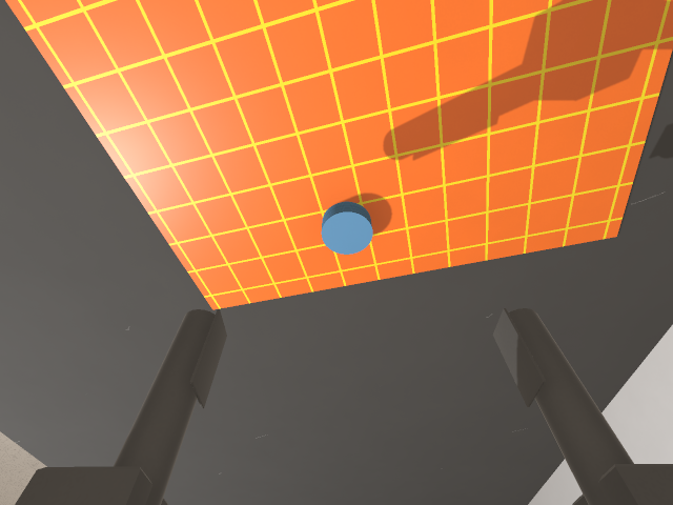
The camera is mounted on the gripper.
### Going 2.9 cm along the direction the fingers point: short of the cap near (346, 227) still?
a. Yes
b. No
a.

### Okay so which is closer to the fingers, the spot at pixel (528, 91) or the spot at pixel (470, 422)?
a. the spot at pixel (528, 91)
b. the spot at pixel (470, 422)
a.

### find the forward offset of the spot at pixel (415, 302) from the fingertips along the tool axis
a. 2.6 cm
b. 4.7 cm
c. 8.4 cm
d. 1.4 cm
c.

### In which direction and by how much should the end effector translate sideways to align with the cap near (346, 227)? Give it in centimeters.
0.4 cm to the left

### Follow the gripper's pointing line: does it get within 5 cm of the spot at pixel (415, 302)?
a. Yes
b. No
b.

